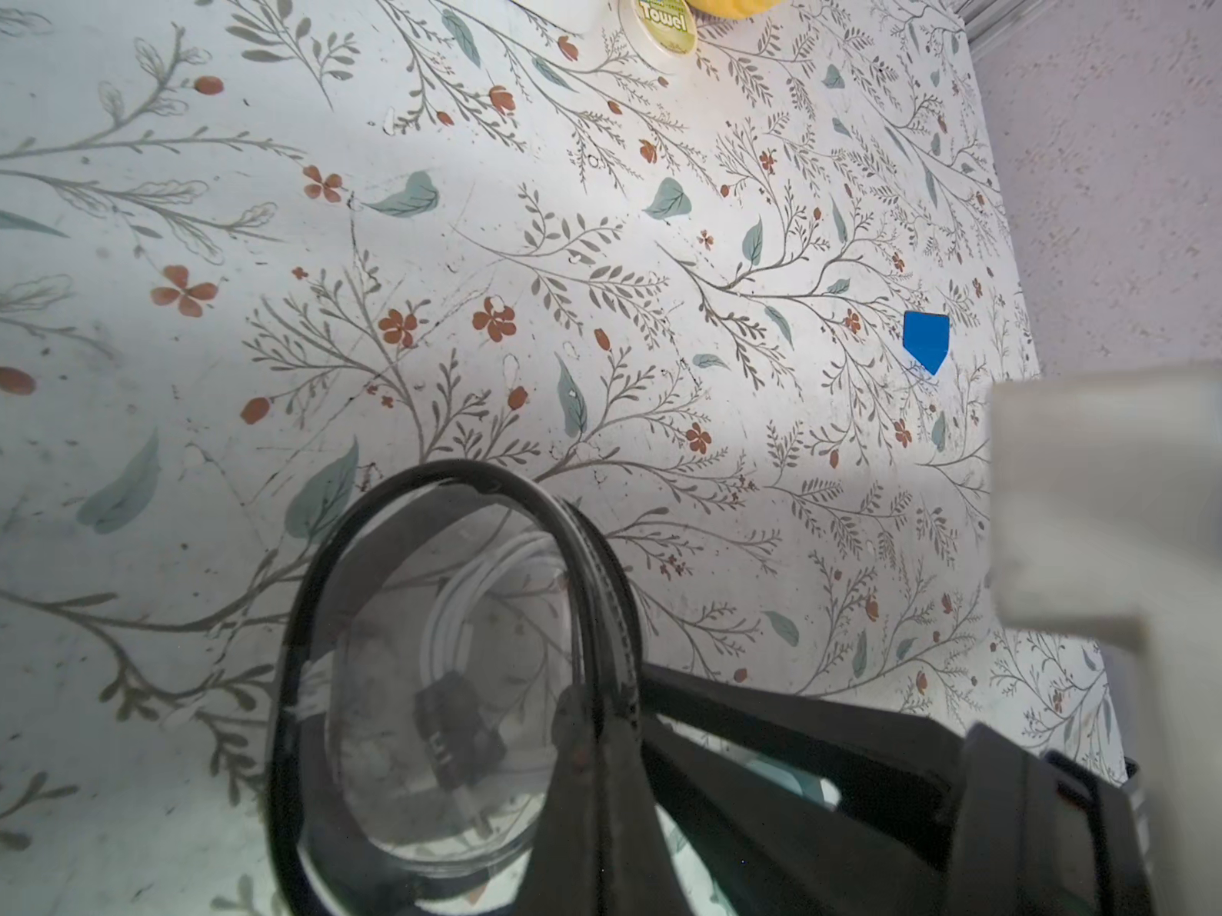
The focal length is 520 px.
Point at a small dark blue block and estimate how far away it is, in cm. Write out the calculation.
Pixel: (924, 328)
Edge pixels: (927, 313), (927, 369)
Size in the image = 369 − 313 = 56 px
Actual size ≈ 4.2 cm
Depth = focal length × actual size / size in the image = 520 × 4.2 / 56 = 39.0 cm
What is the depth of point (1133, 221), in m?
0.486
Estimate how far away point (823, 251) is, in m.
0.319
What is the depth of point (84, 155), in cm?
13.9
